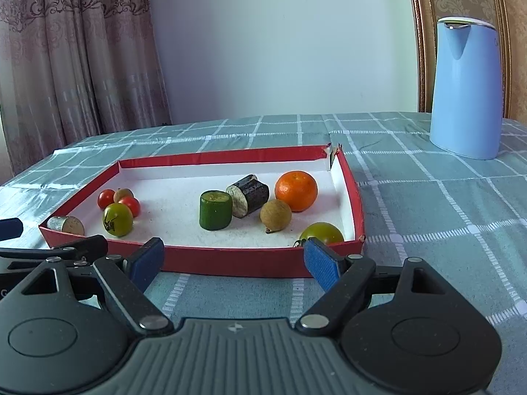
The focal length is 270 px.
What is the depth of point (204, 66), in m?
1.259
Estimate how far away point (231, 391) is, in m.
0.038
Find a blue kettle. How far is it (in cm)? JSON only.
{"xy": [466, 118], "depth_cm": 31.7}
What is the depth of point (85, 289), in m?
0.078
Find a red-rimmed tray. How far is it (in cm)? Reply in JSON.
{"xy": [167, 184], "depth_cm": 37.5}
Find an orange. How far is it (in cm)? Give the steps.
Location: (295, 187)
Endpoints: (280, 176), (313, 202)
Span in pixels = √((313 − 280)² + (202 − 176)²) = 42 px
Real span ≈ 4.3 cm
Depth = focal length × real span / span in pixels = 270 × 4.3 / 42 = 27.6 cm
